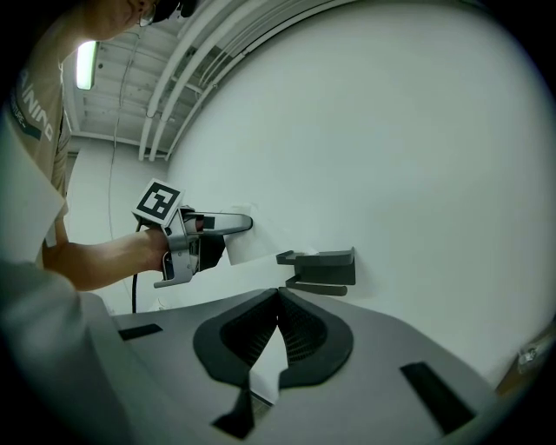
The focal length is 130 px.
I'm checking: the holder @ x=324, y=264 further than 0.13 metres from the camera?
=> Yes
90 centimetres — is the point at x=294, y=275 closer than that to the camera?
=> Yes
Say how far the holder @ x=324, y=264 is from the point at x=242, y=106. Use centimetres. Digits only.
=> 81.2
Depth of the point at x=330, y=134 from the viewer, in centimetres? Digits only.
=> 31.0
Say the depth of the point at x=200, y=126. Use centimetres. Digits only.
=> 91.7
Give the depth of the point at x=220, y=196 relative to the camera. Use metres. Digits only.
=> 0.605
